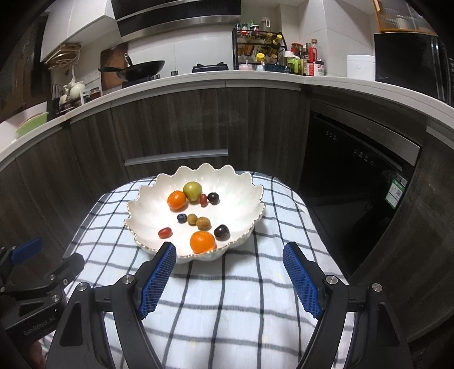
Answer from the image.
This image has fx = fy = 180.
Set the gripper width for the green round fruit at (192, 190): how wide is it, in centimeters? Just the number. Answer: 4.2
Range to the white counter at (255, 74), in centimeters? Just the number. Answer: 61.2
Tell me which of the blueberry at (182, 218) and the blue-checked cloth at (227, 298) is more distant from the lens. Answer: blueberry
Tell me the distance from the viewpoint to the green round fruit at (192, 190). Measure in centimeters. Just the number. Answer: 39.6
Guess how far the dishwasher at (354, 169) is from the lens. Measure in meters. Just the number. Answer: 0.462
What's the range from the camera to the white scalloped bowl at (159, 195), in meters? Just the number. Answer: 0.405
